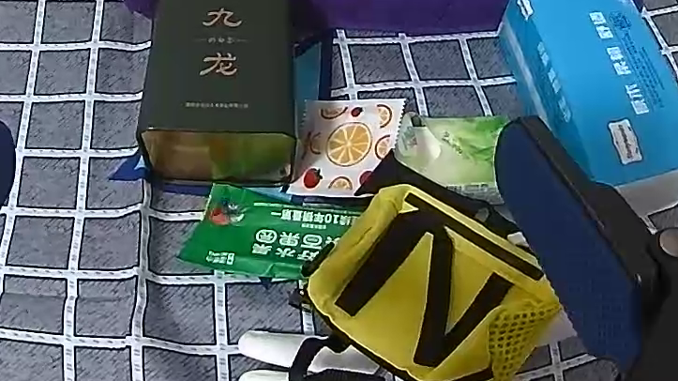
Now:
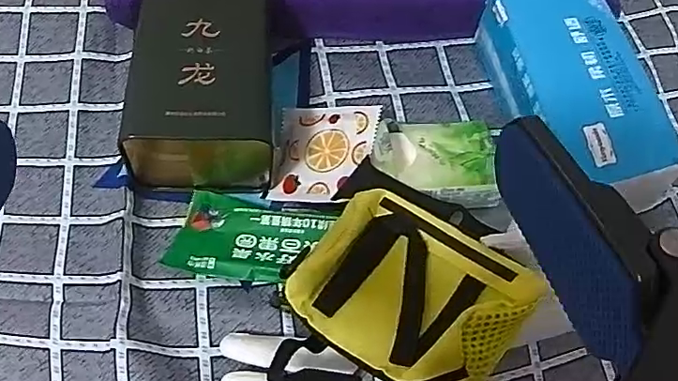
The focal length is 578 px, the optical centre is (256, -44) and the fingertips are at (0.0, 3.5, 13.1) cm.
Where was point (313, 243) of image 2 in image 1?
[335, 239]
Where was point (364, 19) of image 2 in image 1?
[386, 10]
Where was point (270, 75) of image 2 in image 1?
[292, 66]
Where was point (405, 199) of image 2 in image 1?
[430, 195]
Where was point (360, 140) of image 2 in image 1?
[383, 134]
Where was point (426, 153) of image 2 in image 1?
[450, 148]
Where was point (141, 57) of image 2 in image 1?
[159, 47]
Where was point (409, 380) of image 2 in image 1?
out of view
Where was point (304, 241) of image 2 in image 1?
[326, 237]
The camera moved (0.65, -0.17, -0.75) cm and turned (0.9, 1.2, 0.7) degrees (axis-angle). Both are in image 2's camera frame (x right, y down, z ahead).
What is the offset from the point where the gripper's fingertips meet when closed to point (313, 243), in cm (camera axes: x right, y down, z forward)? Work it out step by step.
Same point in image 1: (335, 239)
Lens distortion: too large to triangulate
Depth by eye ≈ 27.0 cm
Right of the camera ≈ 2.9 cm
Down from the camera ≈ 14.7 cm
Offset = (right, down, depth) − fingertips = (2.9, 14.7, 27.0) − (0.0, 3.5, 13.1) = (2.9, 11.2, 13.9) cm
Between the fingers? no
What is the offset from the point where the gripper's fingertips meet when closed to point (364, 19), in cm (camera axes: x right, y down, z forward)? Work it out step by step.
Same point in image 1: (386, 10)
Lens distortion: too large to triangulate
Depth by eye ≈ 38.8 cm
Right of the camera = (x − centre x) × depth / focal length = (364 − 256) × 38.8 / 578 = 7.2 cm
Down from the camera = (y − centre y) × depth / focal length = (19 − (-44)) × 38.8 / 578 = 4.2 cm
Offset = (right, down, depth) − fingertips = (7.2, 4.2, 38.8) − (0.0, 3.5, 13.1) = (7.2, 0.7, 25.7) cm
Between the fingers? no
